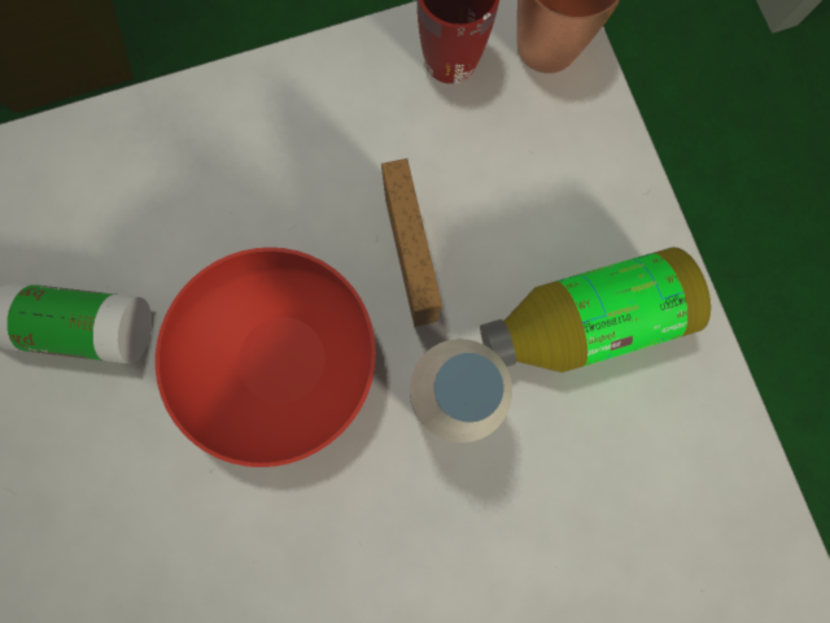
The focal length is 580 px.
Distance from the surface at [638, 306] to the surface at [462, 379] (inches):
5.7
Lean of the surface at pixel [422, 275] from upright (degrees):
90
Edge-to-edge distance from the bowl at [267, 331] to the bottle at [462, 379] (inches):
0.9
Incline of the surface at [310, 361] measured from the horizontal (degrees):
0
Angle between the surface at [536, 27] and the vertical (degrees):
6
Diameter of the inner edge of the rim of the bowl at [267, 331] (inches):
4.9
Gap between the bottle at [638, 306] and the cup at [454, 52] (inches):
6.2
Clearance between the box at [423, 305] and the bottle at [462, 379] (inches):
0.9
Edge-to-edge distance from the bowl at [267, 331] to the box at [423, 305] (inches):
1.0
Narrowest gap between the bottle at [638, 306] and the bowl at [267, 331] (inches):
2.6
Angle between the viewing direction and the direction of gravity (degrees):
9
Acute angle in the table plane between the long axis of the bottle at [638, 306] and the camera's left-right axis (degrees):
17
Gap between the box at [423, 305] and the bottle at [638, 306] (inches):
1.0
